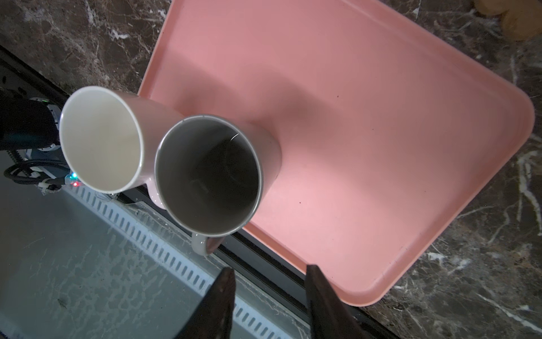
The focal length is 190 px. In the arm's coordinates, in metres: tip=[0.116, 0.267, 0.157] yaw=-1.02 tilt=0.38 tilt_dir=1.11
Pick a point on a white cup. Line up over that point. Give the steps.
White cup: pixel (100, 118)
Going straight down, the gripper lands at: (292, 193)
Offset right in the image ~ -0.172 m
Offset up in the image ~ 0.081 m
Image right, in the arm's axes = (cos(yaw), sin(yaw)) = (cos(-1.02), sin(-1.02)) = (0.523, -0.852)
Image up, in the arm's axes = (-sin(yaw), cos(yaw)) = (0.852, 0.523)
Move = offset right * image right + offset up * image up = -0.172 * (0.523, -0.852) + 0.081 * (0.852, 0.523) = (-0.021, 0.189) m
New position = tip + move = (0.116, 0.267) + (-0.021, 0.189) = (0.095, 0.456) m
Length of the move = sqrt((-0.021)**2 + 0.189**2) = 0.190 m
Lined up to begin with (within 0.02 m)? 0.190 >= 0.02, so no
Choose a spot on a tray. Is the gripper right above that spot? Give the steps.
Tray: pixel (396, 124)
Going straight down, the gripper lands at: (292, 193)
Offset right in the image ~ 0.110 m
Offset up in the image ~ 0.077 m
Image right, in the arm's axes = (cos(yaw), sin(yaw)) = (cos(-1.02), sin(-1.02)) = (0.523, -0.852)
Image up, in the arm's axes = (-sin(yaw), cos(yaw)) = (0.852, 0.523)
Move = offset right * image right + offset up * image up = 0.110 * (0.523, -0.852) + 0.077 * (0.852, 0.523) = (0.123, -0.053) m
New position = tip + move = (0.116, 0.267) + (0.123, -0.053) = (0.239, 0.214) m
Length of the move = sqrt(0.123**2 + (-0.053)**2) = 0.134 m
Lined up (within 0.02 m)? 0.134 >= 0.02, so no
